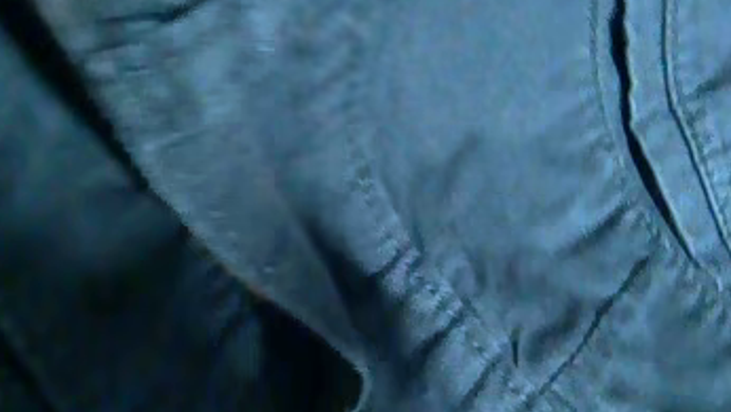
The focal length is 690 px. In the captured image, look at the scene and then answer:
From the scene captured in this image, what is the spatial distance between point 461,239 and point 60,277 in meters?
0.08

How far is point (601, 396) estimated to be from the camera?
0.16m

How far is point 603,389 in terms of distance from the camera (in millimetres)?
157

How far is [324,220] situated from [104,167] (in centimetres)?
4.1

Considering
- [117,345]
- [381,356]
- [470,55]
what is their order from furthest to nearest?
[470,55] → [381,356] → [117,345]

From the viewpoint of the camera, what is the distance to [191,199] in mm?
109

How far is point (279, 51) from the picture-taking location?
0.12 meters

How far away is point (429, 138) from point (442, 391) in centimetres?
5.0

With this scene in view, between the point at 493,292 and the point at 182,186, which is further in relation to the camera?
the point at 493,292

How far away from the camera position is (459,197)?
145mm

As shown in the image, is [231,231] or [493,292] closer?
[231,231]

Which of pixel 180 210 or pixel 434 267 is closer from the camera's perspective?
pixel 180 210

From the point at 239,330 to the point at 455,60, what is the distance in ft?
0.24

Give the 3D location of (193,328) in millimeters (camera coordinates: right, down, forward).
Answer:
(-28, 20, 109)

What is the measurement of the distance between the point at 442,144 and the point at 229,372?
6.5cm

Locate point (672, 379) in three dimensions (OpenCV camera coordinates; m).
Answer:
(0.072, 0.041, 0.171)

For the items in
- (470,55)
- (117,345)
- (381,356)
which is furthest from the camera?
(470,55)

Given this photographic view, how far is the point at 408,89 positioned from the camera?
141 mm

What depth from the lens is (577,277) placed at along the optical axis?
0.520 ft

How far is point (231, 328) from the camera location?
0.11 metres

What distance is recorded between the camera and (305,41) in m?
0.13

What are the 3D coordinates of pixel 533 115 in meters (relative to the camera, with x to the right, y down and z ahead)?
(0.037, -0.020, 0.161)
